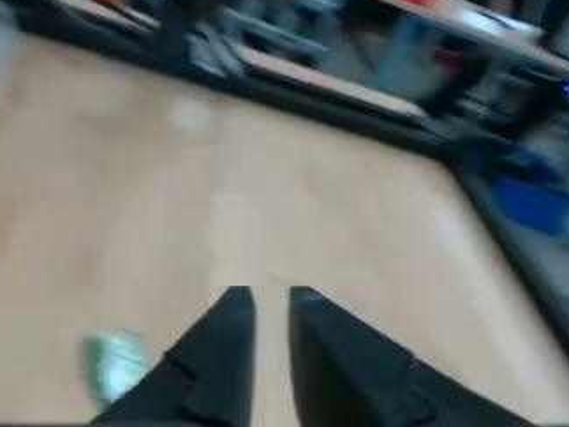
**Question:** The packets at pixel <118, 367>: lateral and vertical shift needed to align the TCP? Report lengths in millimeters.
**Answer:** left by 61 millimetres, then down by 130 millimetres

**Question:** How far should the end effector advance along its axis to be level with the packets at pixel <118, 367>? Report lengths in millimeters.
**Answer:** about 160 millimetres

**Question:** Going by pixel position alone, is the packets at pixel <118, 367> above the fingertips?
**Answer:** no

